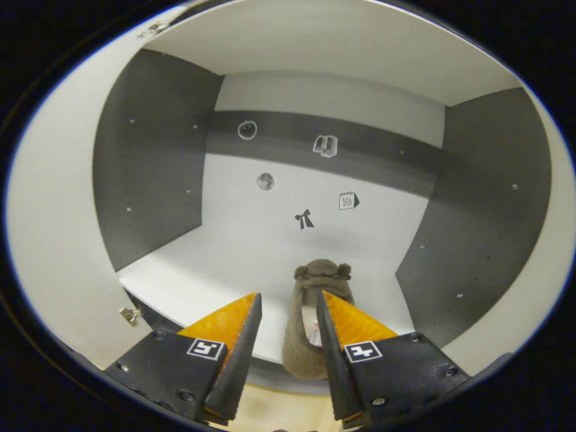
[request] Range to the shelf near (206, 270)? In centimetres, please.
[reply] The distance between the lens and the shelf near (206, 270) is 30.9 centimetres.
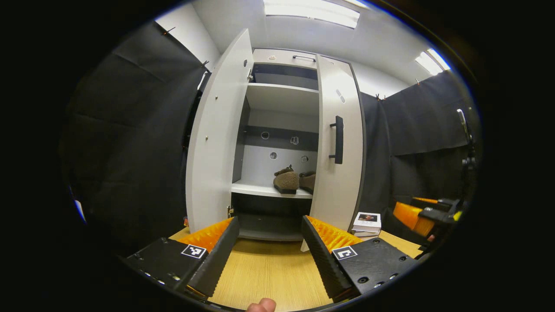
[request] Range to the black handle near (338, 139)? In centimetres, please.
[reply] The distance between the lens and the black handle near (338, 139) is 33.6 centimetres.
